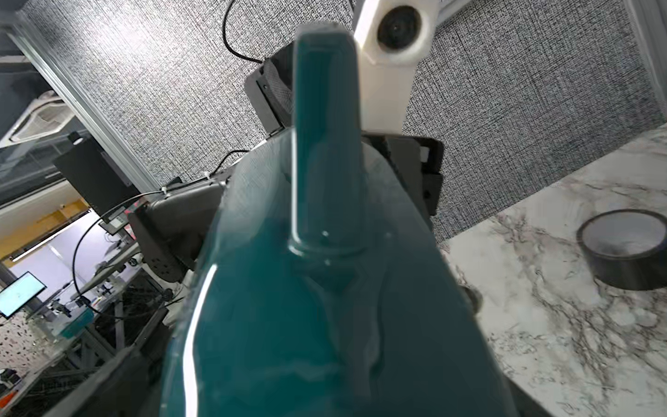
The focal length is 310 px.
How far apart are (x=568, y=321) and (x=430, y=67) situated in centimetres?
47.2

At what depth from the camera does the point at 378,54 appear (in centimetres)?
16.1

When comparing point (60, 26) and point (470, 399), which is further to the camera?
point (60, 26)

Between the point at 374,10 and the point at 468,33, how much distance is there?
603 mm

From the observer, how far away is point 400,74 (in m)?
0.175

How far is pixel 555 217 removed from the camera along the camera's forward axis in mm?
613

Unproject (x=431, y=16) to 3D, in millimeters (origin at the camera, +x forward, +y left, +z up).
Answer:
(152, -46, 87)

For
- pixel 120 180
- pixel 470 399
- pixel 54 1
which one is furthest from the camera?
pixel 120 180

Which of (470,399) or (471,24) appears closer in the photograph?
(470,399)

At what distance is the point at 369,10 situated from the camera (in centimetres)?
15.1

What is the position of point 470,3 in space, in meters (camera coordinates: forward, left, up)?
(0.620, -0.263, 0.377)

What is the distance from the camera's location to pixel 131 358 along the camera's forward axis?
84 mm

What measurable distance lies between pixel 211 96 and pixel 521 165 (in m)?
0.711

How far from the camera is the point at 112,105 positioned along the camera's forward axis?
26.17 inches

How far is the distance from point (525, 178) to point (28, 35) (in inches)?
45.10

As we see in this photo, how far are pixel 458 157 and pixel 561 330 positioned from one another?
0.377 metres

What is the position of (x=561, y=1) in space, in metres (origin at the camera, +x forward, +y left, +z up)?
(0.623, -0.428, 0.370)

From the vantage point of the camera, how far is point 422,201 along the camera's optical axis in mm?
155

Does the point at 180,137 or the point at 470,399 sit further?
the point at 180,137

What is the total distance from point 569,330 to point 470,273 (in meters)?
0.175

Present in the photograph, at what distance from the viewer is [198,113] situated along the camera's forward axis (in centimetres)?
68.2

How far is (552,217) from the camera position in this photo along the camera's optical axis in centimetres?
61.6

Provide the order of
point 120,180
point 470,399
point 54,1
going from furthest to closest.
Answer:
point 120,180 > point 54,1 > point 470,399
